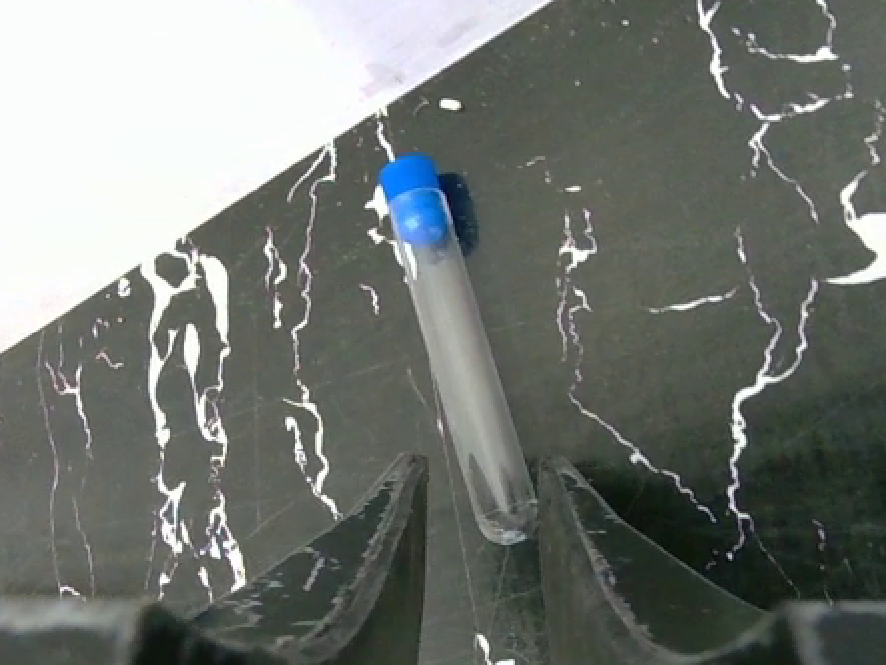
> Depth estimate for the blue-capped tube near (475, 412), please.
Approximately 6.4 in
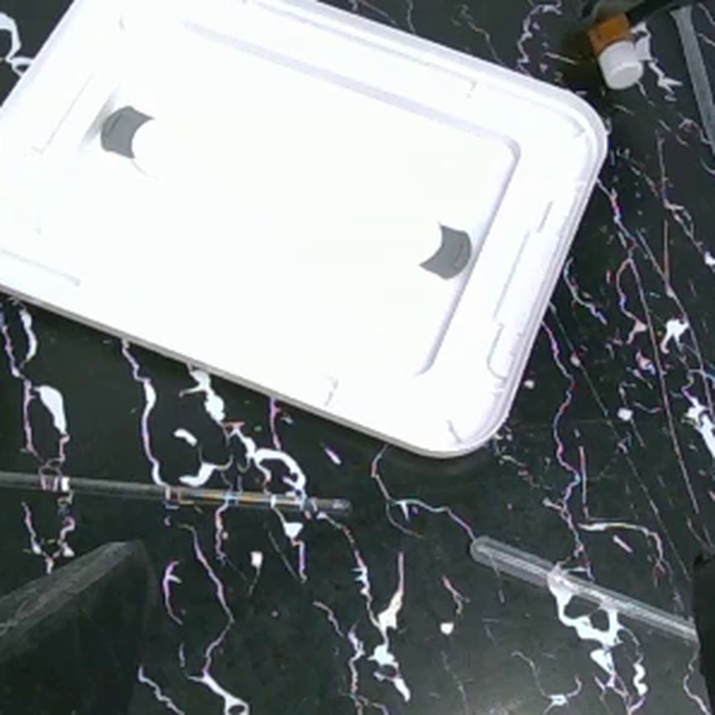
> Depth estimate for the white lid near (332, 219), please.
Approximately 18.8 in
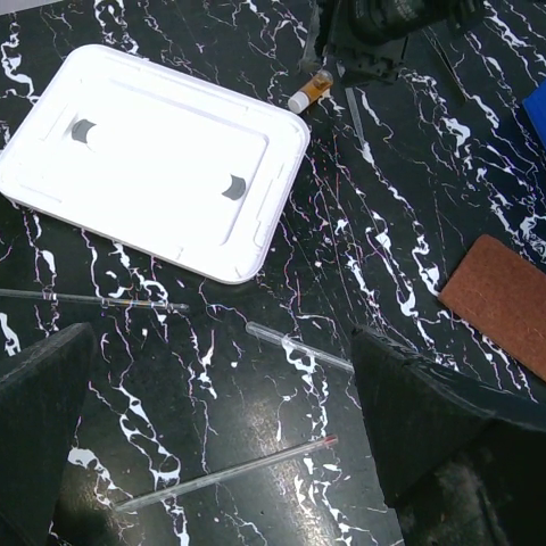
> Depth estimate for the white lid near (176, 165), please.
Approximately 19.0 in
